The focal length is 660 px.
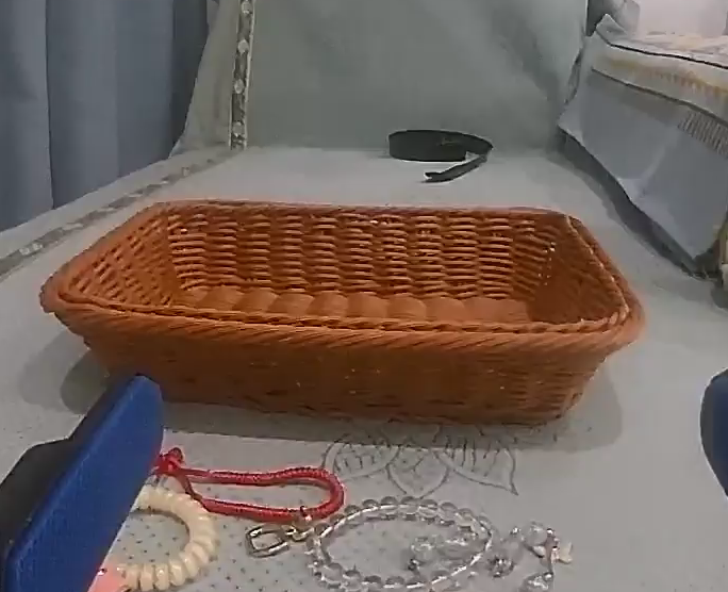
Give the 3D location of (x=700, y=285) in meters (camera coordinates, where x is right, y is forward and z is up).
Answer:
(0.287, 0.512, 0.002)

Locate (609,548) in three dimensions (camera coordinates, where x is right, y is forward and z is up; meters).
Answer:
(0.090, 0.228, -0.100)

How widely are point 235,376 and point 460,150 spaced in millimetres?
892

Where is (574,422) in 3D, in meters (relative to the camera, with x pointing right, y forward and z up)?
(0.103, 0.313, -0.065)

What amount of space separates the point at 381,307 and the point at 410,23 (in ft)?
3.060

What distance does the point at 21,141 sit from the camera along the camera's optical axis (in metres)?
0.813

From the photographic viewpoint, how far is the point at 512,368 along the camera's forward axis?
28.1 cm

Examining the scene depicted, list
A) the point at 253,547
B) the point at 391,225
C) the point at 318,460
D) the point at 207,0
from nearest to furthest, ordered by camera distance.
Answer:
1. the point at 253,547
2. the point at 318,460
3. the point at 391,225
4. the point at 207,0

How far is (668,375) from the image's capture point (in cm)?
35.8

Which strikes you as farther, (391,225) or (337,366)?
(391,225)

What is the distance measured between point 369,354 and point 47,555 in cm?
20.6

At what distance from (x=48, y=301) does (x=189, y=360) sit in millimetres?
75

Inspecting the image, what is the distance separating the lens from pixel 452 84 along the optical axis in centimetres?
118.8

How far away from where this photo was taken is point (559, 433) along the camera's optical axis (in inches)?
11.98

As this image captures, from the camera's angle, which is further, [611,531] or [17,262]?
[17,262]

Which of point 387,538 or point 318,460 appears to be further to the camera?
point 318,460

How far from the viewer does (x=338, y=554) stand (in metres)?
0.231

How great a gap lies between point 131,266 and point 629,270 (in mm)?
406

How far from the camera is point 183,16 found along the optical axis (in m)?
1.290

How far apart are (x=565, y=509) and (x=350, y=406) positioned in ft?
0.364

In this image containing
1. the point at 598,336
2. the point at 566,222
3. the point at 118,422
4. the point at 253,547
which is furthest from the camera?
the point at 566,222

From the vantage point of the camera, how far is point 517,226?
42.8 centimetres

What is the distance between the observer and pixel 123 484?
9.5 centimetres
